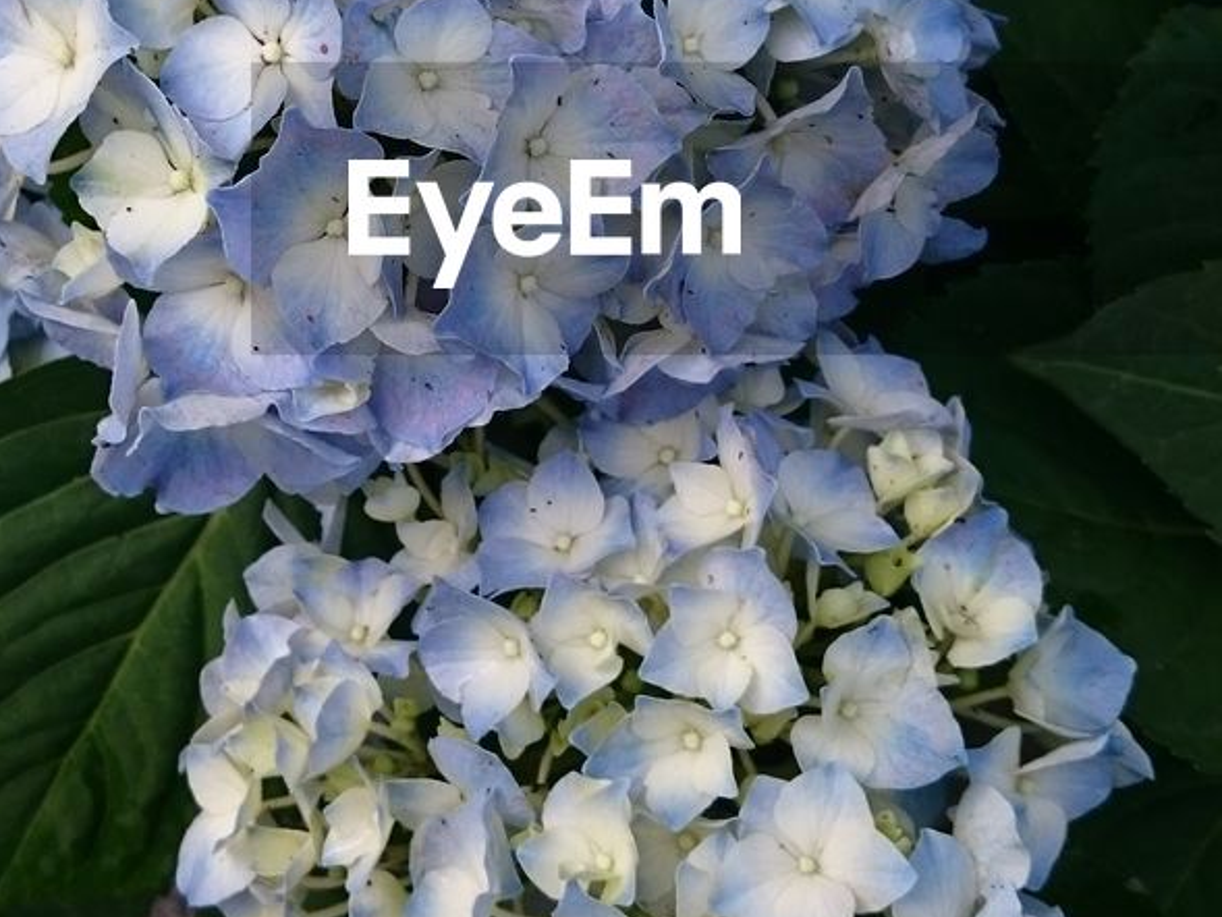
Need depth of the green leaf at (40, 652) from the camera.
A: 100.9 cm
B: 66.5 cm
B
